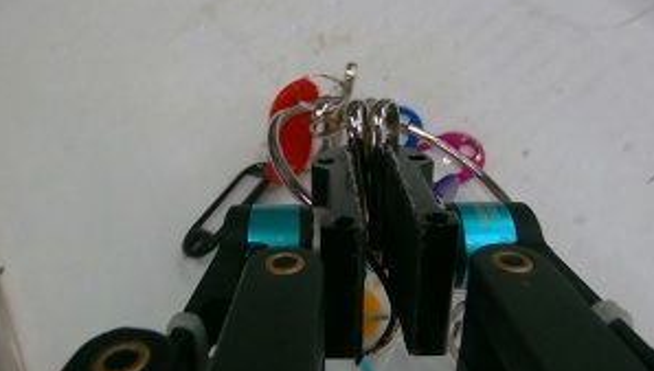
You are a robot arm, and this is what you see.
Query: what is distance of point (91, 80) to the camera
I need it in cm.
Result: 23.9 centimetres
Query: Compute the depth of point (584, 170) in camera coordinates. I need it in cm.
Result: 18.1 centimetres
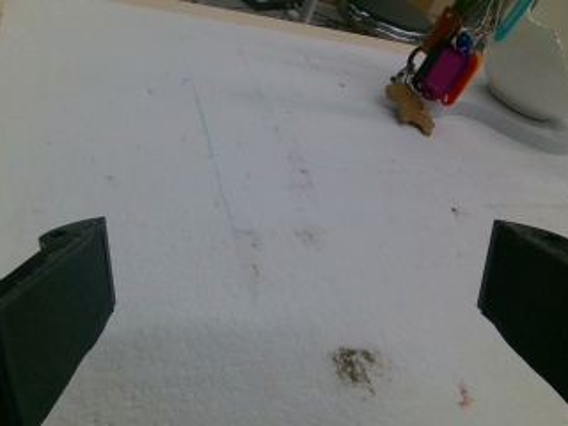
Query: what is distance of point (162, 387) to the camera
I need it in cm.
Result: 14.5 centimetres
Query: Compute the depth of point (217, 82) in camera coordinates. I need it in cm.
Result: 29.9 centimetres
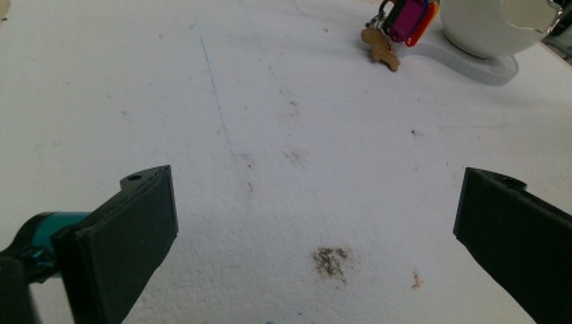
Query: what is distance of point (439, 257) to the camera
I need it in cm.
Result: 19.1 centimetres
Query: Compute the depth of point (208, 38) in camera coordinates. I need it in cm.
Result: 25.6 centimetres
